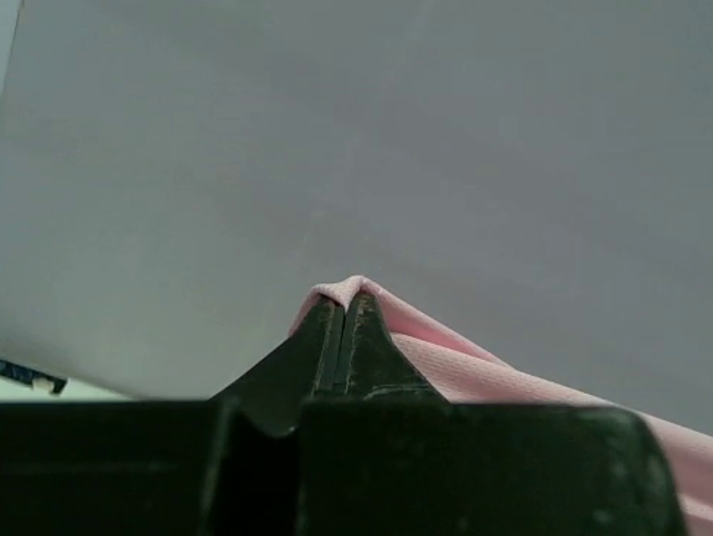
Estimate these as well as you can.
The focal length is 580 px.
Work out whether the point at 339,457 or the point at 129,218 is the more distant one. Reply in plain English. My answer is the point at 129,218.
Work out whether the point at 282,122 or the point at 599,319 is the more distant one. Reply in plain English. My answer is the point at 599,319.
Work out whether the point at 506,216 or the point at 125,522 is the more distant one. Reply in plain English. My answer is the point at 506,216.
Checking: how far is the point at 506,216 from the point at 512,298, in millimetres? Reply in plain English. Roughly 130 millimetres in a straight line.
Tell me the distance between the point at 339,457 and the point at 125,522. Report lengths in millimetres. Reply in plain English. They're about 12 millimetres apart.
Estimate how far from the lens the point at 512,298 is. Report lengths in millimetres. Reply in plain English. About 811 millimetres from the camera.
